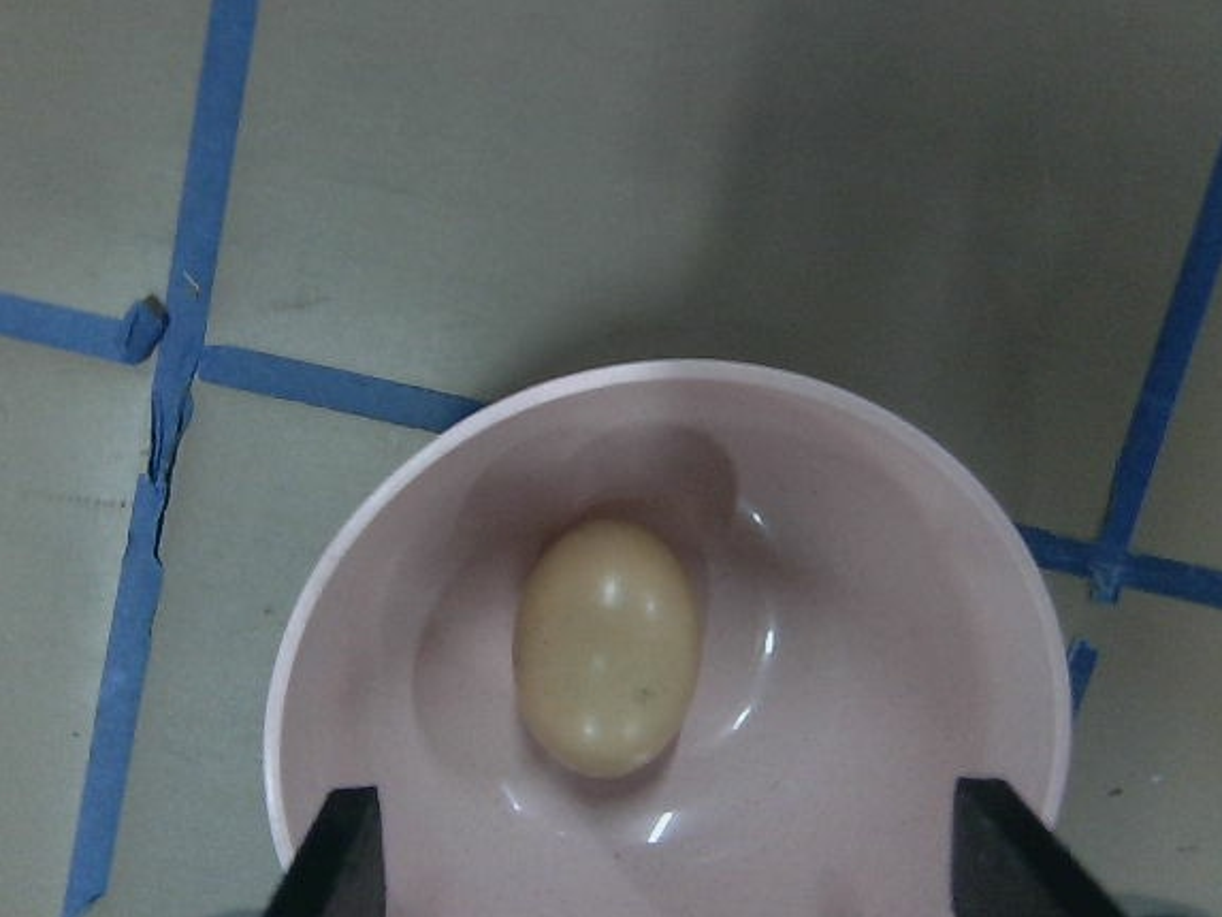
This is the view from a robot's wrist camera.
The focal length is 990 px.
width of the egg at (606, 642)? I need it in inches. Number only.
1.5
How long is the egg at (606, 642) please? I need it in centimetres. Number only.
5.5
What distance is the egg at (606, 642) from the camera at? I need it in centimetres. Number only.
20.1
